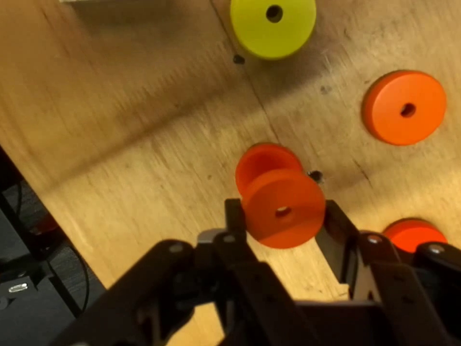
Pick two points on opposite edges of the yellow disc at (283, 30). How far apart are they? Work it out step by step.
Physical size ≈ 3.5 cm
Opposite edges: (233, 30), (313, 30)
Size in the image = 313 − 233 = 80 px
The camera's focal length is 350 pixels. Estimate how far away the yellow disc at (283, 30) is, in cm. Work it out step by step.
Depth = focal length × physical size / size in the image = 350 × 3.5 / 80 = 15.3 cm
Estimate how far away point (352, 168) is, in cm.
19.5
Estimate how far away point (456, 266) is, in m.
0.110
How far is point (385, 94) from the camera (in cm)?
17.1
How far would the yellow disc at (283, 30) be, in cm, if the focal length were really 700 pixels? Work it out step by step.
Depth = focal length × physical size / size in the image = 700 × 3.5 / 80 = 30.6 cm
